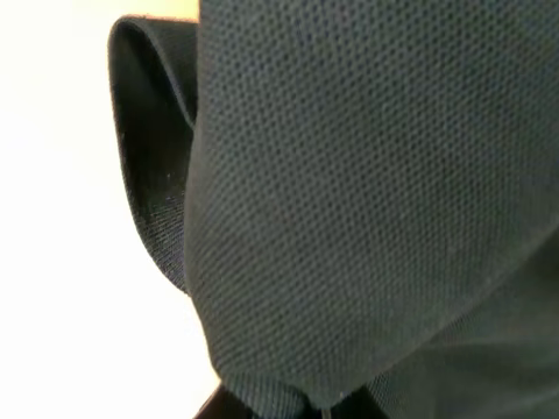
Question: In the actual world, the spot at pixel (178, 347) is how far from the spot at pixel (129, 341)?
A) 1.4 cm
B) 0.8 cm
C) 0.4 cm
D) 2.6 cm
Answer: D

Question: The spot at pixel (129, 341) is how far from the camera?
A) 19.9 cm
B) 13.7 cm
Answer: A

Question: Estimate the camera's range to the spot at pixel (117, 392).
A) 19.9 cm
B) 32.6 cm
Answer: A

